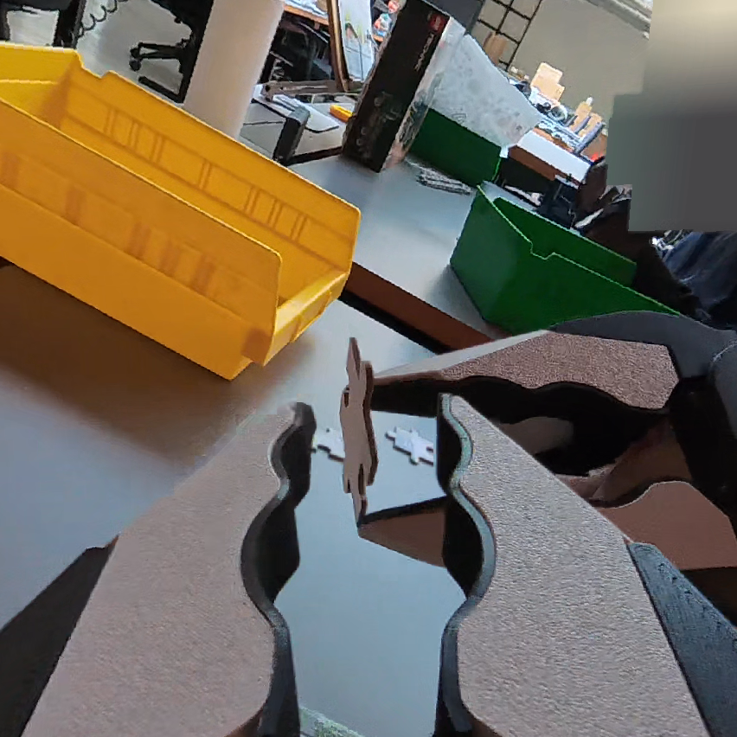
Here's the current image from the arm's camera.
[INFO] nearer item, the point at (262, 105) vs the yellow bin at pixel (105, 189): the yellow bin at pixel (105, 189)
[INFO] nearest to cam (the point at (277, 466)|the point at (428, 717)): the point at (277, 466)
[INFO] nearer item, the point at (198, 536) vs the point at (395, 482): the point at (198, 536)
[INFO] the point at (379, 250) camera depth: 88.7 cm
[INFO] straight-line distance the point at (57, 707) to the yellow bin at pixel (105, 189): 43.4 cm
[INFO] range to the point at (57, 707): 6.9 cm
